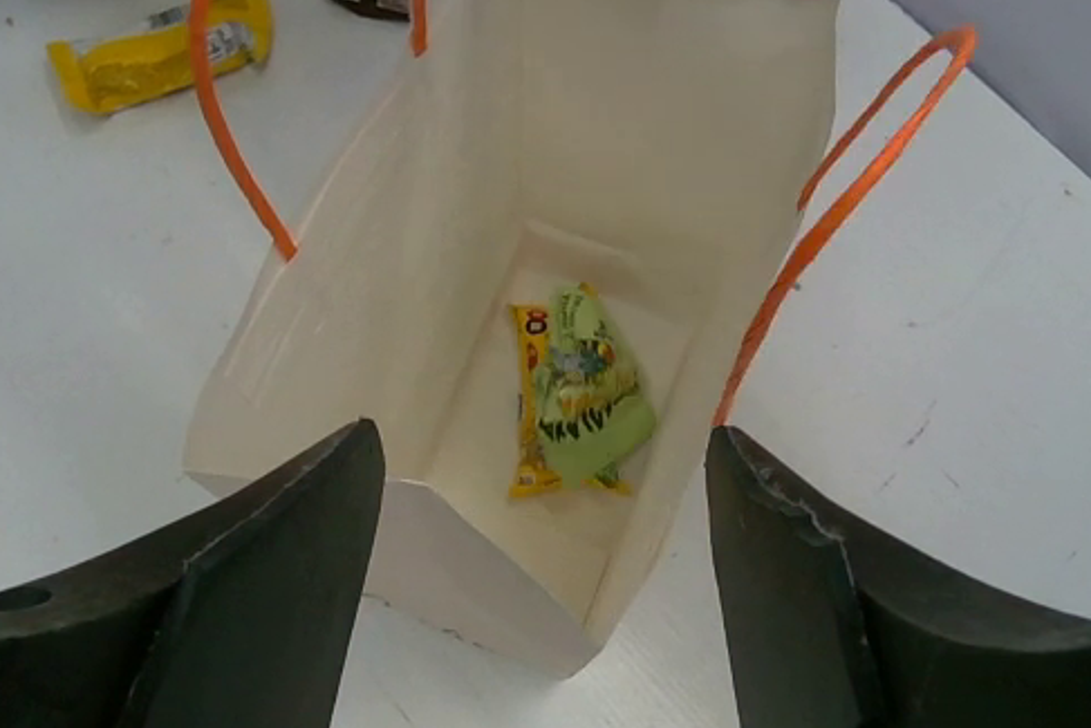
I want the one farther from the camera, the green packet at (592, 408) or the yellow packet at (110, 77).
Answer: I'd go with the yellow packet.
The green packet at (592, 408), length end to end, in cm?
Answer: That's around 9.3 centimeters.
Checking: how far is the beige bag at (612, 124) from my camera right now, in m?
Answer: Close to 0.360 meters.
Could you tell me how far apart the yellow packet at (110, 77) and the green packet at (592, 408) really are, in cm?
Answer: The distance is about 36.0 centimeters.
